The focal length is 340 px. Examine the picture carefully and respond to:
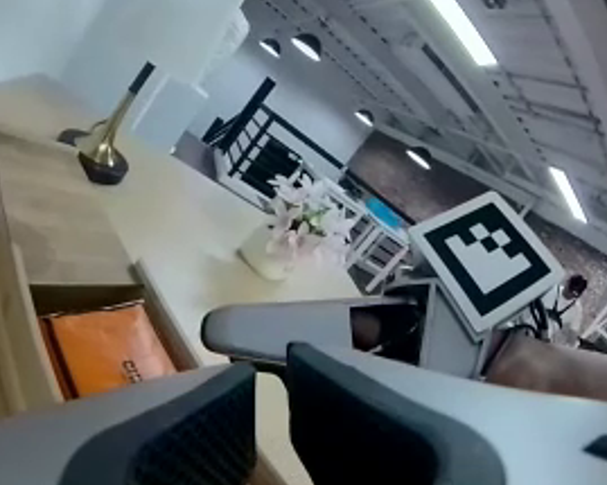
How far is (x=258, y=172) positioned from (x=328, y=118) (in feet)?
5.405

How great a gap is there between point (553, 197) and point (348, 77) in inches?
137.35

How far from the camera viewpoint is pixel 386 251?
4335 mm

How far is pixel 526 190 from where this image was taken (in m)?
4.468

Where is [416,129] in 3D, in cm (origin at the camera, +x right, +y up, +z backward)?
(172.5, 165.8, -481.2)

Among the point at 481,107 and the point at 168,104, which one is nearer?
the point at 168,104

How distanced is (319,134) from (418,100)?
1578 mm

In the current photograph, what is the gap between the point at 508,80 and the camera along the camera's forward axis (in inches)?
131.03

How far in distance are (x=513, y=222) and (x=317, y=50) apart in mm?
4866

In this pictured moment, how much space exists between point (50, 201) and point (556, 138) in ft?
16.339

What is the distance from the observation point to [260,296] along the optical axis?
1.917ft

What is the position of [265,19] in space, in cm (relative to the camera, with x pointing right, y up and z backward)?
(-54.3, 332.7, -435.1)

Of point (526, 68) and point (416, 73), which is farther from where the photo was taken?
point (416, 73)

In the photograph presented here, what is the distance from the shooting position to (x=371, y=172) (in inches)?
202.99

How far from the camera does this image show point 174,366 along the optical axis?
0.808 feet

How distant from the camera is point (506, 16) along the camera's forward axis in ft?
7.835

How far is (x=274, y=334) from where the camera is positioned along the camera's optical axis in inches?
6.81

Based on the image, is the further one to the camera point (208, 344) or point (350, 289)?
point (350, 289)

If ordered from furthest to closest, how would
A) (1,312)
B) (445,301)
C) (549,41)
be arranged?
(549,41) > (1,312) > (445,301)

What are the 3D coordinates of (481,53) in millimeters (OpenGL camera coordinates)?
(1431, 1427, -2243)

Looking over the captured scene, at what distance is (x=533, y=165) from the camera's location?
13.883 ft

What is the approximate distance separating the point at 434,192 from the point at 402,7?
105.15 inches

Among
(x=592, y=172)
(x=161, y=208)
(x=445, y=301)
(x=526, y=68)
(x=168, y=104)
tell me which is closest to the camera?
(x=445, y=301)
